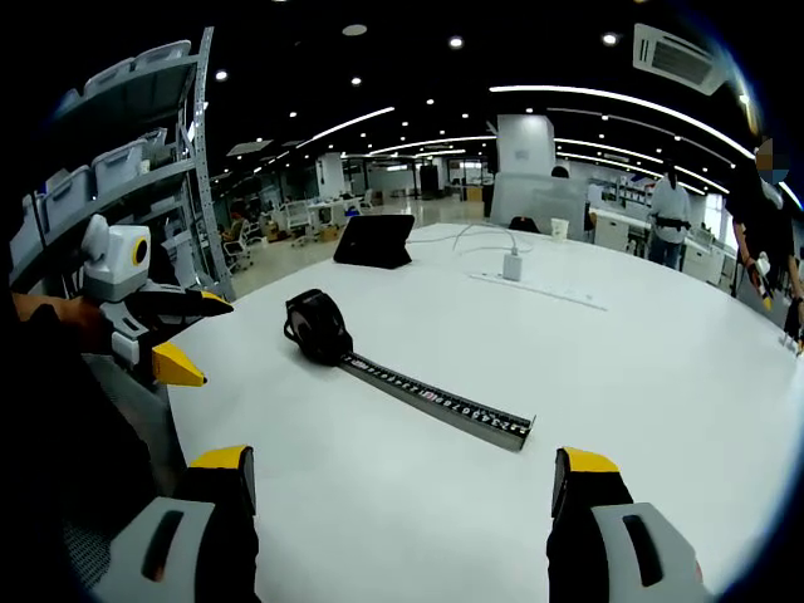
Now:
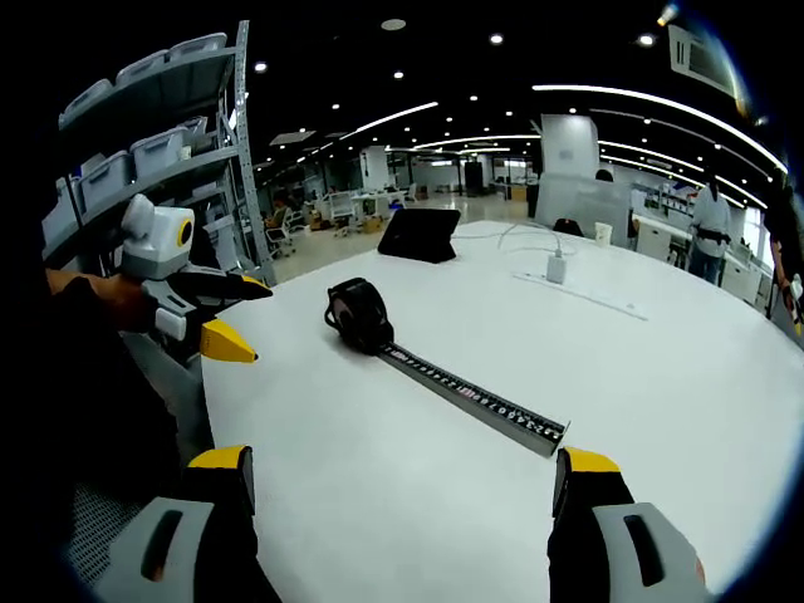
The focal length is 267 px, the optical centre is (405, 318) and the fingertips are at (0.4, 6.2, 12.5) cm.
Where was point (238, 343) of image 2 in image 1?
[186, 367]
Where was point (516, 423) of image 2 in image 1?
[482, 422]
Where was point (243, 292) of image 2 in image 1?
[203, 308]
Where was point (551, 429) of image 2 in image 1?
[517, 424]
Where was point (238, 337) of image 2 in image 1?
[187, 360]
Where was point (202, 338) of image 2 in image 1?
[153, 362]
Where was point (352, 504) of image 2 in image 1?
[329, 514]
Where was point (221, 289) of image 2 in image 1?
[181, 307]
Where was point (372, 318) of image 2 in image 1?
[330, 329]
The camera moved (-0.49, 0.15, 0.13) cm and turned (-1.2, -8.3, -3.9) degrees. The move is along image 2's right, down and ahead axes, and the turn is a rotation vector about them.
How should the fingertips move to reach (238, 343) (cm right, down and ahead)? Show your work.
Same point in image 1: (186, 367)
Lens distortion: too large to triangulate
Estimated depth ≈ 16.7 cm
Right of the camera ≈ -12.2 cm
Down from the camera ≈ 1.8 cm
Offset = (right, down, depth) - fingertips = (-12.2, 1.8, 16.7) - (0.4, 6.2, 12.5) = (-12.6, -4.4, 4.2) cm
Between the fingers? no
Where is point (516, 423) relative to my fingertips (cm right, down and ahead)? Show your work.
Same point in image 1: (482, 422)
Lens distortion: too large to triangulate
Estimated depth ≈ 20.4 cm
Right of the camera ≈ 9.7 cm
Down from the camera ≈ 9.1 cm
Offset = (right, down, depth) - fingertips = (9.7, 9.1, 20.4) - (0.4, 6.2, 12.5) = (9.3, 2.9, 7.9) cm
Between the fingers? no
